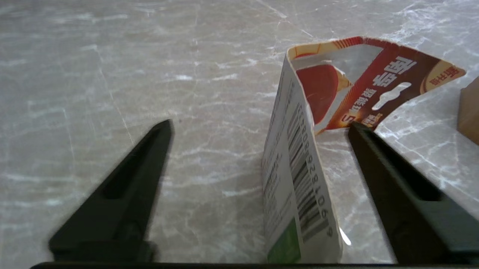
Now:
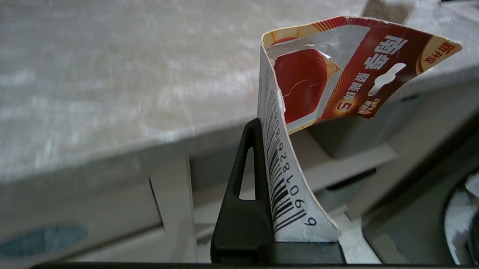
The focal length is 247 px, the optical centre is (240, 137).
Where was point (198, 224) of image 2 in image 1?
out of view
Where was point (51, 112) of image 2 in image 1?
out of view
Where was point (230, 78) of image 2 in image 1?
hidden
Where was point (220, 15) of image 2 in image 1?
[224, 41]
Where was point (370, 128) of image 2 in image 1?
hidden
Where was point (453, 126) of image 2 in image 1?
out of view
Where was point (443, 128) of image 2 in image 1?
out of view
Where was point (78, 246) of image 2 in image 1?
out of view
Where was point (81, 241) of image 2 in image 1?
out of view
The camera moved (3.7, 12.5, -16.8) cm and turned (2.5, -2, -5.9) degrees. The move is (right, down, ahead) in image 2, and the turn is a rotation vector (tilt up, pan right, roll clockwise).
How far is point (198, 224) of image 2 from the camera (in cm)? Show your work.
Match in image 1: out of view, so can't triangulate
Estimated depth: about 61.5 cm
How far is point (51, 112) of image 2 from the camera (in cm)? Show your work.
Match in image 1: out of view, so can't triangulate
Estimated depth: about 23.7 cm
